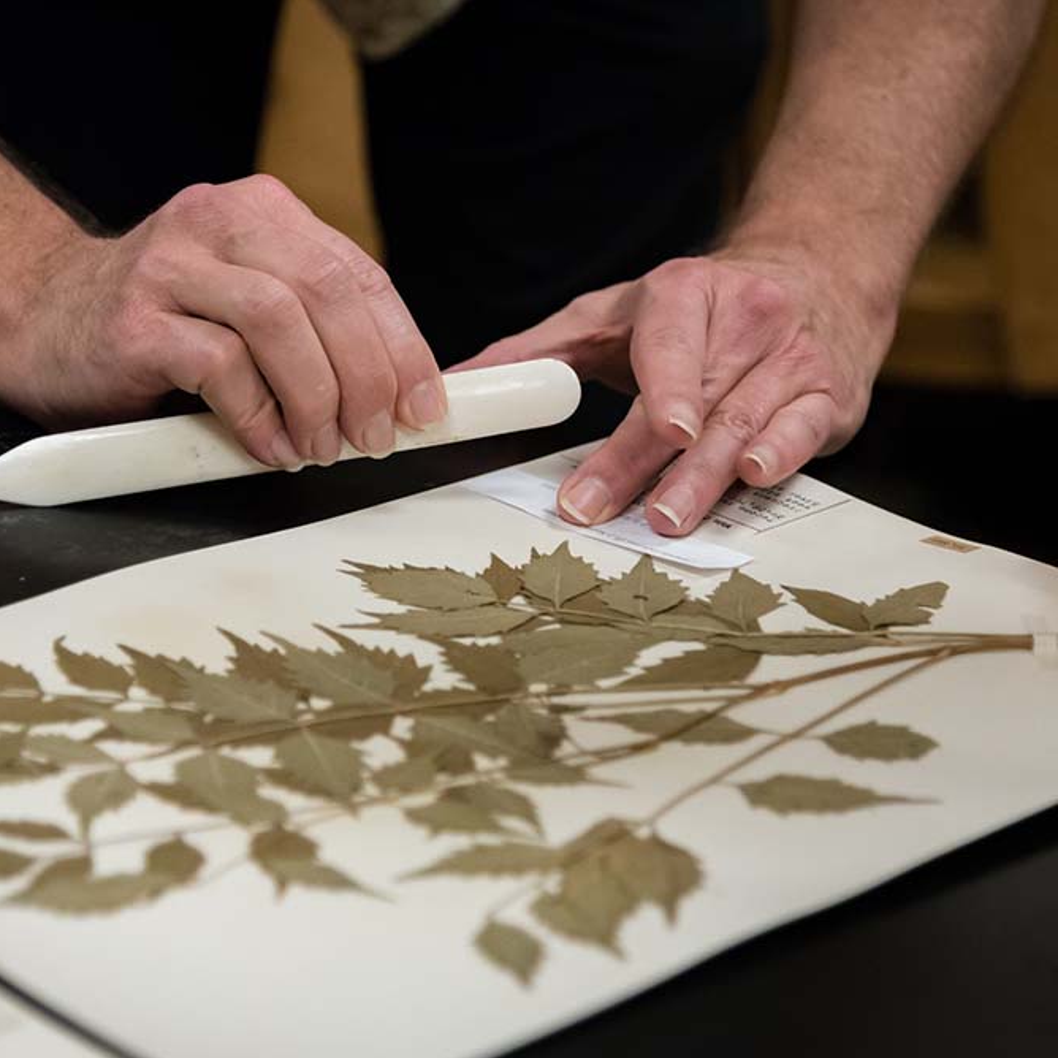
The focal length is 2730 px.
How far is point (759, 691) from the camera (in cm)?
77.3
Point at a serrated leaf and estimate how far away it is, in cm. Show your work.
Position in the image: (811, 795)
Edges: (738, 787), (909, 800)
Size in the image = sqrt((909 - 738)**2 + (800 - 787)**2) = 171 px
Physical size ~ 4.5 cm
Depth = focal length * physical size / size in the image = 2730 * 4.5 / 171 = 71.8 cm
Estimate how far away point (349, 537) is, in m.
0.879
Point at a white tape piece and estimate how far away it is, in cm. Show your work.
Position in the image: (612, 532)
Edges: (472, 479), (745, 564)
Size in the image = sqrt((745 - 472)**2 + (564 - 479)**2) = 286 px
Physical size ~ 9.6 cm
Depth = focal length * physical size / size in the image = 2730 * 9.6 / 286 = 91.6 cm
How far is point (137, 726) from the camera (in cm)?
72.7
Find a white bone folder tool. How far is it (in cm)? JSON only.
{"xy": [225, 460], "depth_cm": 92.1}
